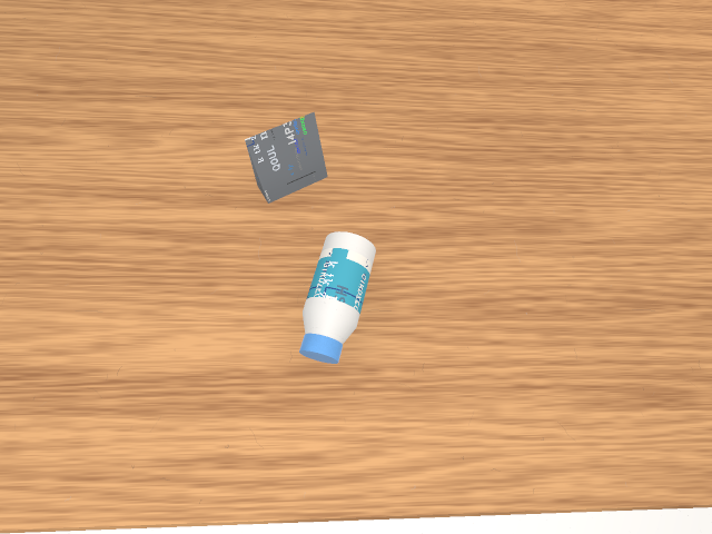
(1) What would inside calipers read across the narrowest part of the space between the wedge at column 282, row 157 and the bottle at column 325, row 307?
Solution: 71 mm
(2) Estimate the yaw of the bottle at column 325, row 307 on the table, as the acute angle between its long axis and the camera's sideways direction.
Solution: 76 degrees
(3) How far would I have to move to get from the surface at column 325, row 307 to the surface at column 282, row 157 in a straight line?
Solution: 145 mm
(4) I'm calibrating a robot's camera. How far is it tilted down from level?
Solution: 66 degrees
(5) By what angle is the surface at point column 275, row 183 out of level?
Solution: 70 degrees
